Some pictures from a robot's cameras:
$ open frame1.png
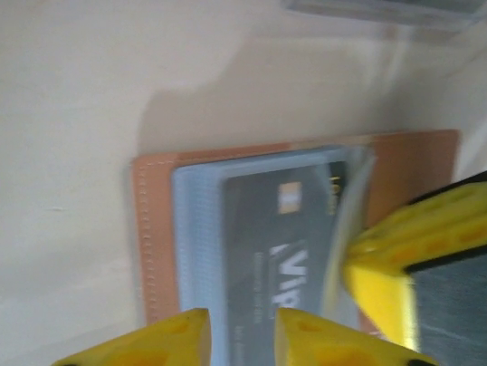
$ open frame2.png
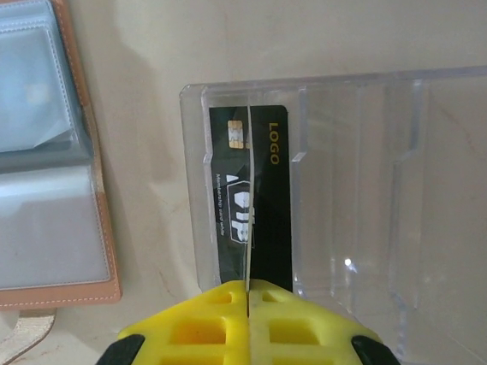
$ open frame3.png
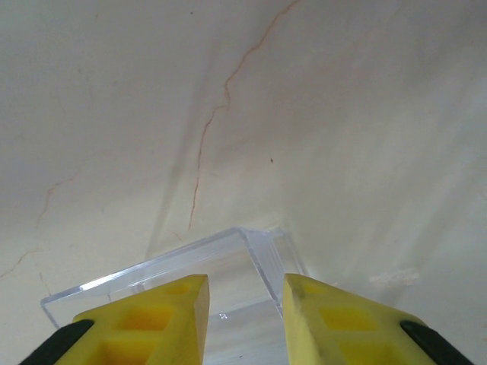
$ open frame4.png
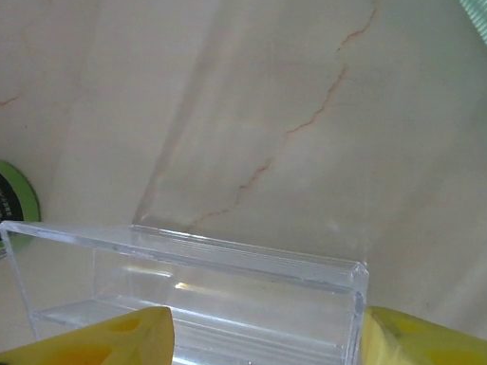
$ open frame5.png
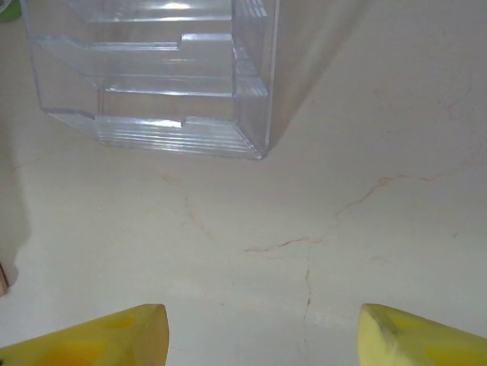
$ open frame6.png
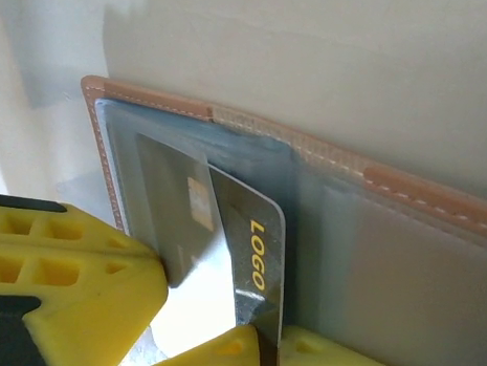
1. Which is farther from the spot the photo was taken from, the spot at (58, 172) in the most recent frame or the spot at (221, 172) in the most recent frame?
The spot at (58, 172) in the most recent frame lies farther out.
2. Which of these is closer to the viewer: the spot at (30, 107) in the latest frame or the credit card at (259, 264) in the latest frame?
That would be the credit card at (259, 264) in the latest frame.
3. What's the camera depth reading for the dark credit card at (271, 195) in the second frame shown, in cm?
The camera is 12.1 centimeters from the dark credit card at (271, 195) in the second frame shown.
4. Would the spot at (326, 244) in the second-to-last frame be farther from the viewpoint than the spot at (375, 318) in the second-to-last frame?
yes
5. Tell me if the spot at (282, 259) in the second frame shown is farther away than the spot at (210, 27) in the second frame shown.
no
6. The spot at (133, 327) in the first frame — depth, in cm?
About 12.3 centimeters.
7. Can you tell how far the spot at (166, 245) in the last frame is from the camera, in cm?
Close to 12.2 centimeters.
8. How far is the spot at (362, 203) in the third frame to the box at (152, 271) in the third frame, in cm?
Around 13.2 centimeters, point to point.
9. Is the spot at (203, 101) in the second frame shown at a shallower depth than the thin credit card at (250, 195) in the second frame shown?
no
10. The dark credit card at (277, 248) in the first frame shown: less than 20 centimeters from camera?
yes
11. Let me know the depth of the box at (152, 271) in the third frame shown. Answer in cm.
It's roughly 18.9 centimeters from the lens.
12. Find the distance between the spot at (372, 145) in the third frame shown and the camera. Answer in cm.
The spot at (372, 145) in the third frame shown sits about 15.2 centimeters away.
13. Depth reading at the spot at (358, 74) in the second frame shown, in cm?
Looks like 15.0 centimeters.
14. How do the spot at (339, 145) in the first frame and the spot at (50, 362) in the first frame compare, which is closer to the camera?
The spot at (50, 362) in the first frame, it seems.
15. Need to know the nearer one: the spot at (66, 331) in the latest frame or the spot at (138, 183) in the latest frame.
I'd say the spot at (66, 331) in the latest frame.
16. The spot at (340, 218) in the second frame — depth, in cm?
The depth is 16.7 centimeters.
